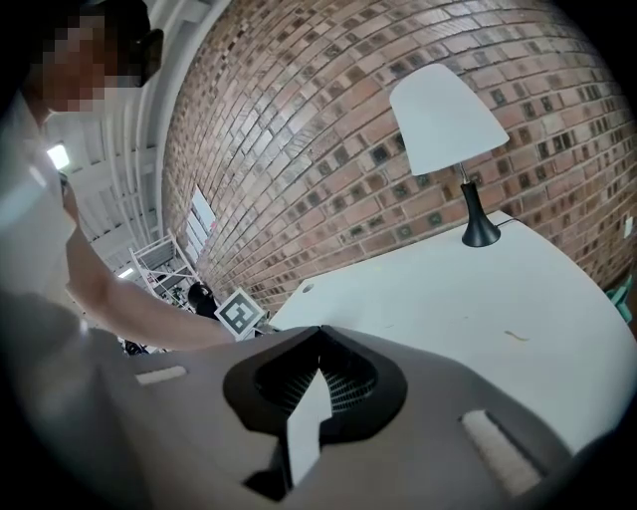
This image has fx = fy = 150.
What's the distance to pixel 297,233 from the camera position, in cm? 63.3
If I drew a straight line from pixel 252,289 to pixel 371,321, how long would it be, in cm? 103.9
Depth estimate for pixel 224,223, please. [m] 0.861
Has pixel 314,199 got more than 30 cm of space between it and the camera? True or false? True.
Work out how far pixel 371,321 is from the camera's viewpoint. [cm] 27.9
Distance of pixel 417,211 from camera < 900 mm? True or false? True.
